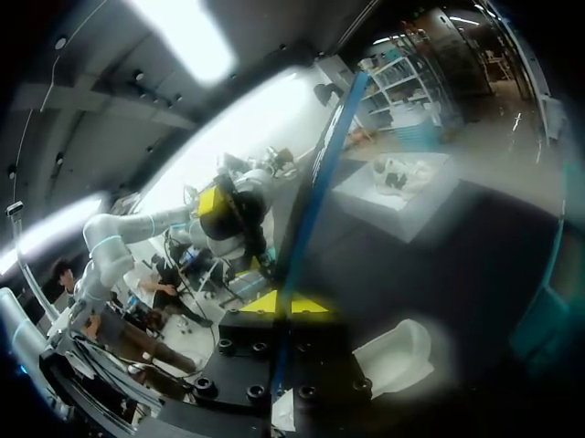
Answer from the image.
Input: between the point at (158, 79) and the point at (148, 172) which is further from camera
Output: the point at (148, 172)
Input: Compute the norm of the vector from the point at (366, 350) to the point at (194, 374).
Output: 2.04 metres
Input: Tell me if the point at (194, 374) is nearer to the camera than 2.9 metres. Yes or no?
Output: yes
